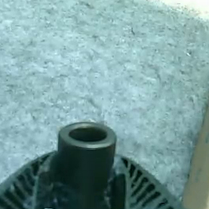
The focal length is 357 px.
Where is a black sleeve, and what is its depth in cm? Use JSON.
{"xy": [84, 177], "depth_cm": 10.9}
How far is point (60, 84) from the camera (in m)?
0.234
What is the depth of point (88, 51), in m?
0.254
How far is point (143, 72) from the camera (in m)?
0.250
